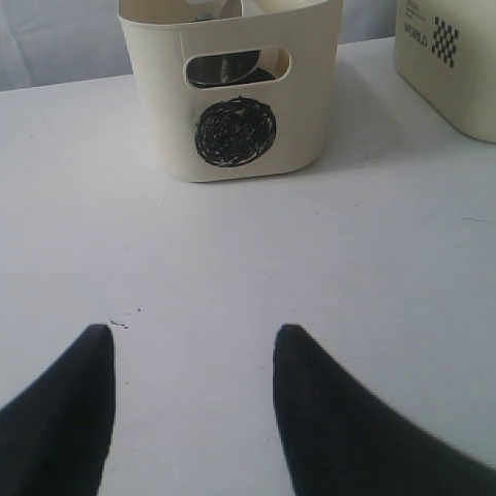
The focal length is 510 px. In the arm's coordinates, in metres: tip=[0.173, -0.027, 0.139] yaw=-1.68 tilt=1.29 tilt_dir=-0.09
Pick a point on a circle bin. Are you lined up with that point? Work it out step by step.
Circle bin: at (245, 128)
Going straight down, the gripper lands: below the picture
Offset right in the picture ≈ 0.037 m
Offset up in the picture ≈ 0.276 m
Picture right, in the arm's axes = (cos(yaw), sin(yaw)) = (cos(-1.68), sin(-1.68)) = (-0.109, -0.994)
Picture up, in the arm's axes = (-sin(yaw), cos(yaw)) = (0.994, -0.109)
Move = offset right × picture right + offset up × picture up = 0.037 × (-0.109, -0.994) + 0.276 × (0.994, -0.109) = (0.270, -0.067) m
Target = tip + move = (0.173, -0.027) + (0.270, -0.067) = (0.443, -0.094) m
Length of the move = √(0.270² + (-0.067)²) = 0.278 m
Lined up (within 0.02 m)? 0.278 ≥ 0.02, so no
